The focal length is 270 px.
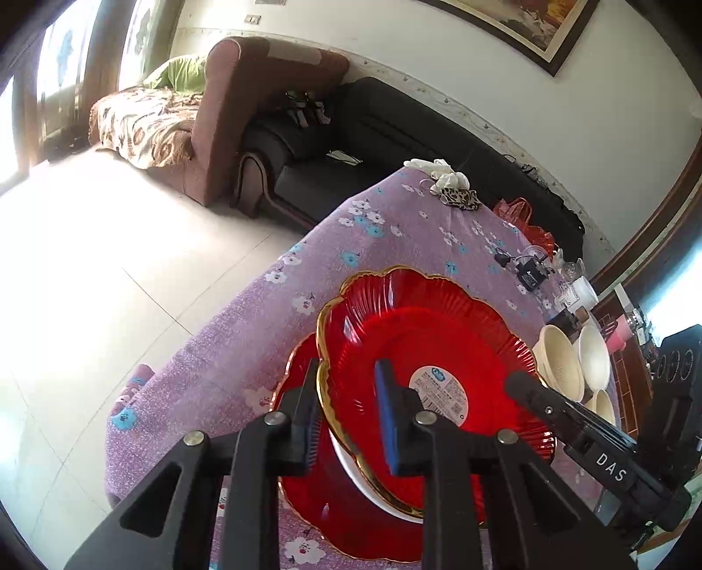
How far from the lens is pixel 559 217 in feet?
4.060

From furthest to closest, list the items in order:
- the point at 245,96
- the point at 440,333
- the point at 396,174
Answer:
the point at 245,96 > the point at 396,174 > the point at 440,333

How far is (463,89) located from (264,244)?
1531 mm

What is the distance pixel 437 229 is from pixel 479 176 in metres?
1.155

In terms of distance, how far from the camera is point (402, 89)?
1.344 meters

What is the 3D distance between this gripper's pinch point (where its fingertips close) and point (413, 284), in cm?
7.9

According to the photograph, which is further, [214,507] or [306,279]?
[306,279]

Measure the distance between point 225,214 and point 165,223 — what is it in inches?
13.58

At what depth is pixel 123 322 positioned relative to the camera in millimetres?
786

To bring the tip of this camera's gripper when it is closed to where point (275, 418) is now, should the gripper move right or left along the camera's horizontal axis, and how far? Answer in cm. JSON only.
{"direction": "left", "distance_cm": 2.4}

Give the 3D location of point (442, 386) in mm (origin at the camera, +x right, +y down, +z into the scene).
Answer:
(57, 57, 155)

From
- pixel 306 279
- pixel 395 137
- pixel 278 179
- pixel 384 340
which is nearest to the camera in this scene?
pixel 384 340

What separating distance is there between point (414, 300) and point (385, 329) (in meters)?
0.034

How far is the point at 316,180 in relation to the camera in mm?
1109

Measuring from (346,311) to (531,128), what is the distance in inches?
73.35

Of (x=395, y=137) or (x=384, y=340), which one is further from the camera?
(x=395, y=137)

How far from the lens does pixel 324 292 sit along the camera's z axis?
0.864 feet

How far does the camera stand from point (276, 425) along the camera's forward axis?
7.4 centimetres

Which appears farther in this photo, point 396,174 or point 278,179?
point 278,179

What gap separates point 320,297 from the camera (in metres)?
0.258

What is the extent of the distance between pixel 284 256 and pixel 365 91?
152.5 centimetres

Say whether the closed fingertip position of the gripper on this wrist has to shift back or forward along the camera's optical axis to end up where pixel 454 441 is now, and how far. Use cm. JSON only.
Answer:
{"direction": "back", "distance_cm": 6.5}

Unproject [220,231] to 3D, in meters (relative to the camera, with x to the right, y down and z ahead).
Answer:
(-0.663, -0.323, 1.239)

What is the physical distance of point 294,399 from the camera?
0.299 feet

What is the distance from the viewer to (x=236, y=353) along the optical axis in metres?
0.193

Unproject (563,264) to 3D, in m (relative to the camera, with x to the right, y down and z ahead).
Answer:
(1.176, -0.171, 1.144)

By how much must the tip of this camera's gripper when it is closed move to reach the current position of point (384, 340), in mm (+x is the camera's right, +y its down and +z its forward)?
(20, -8, 28)
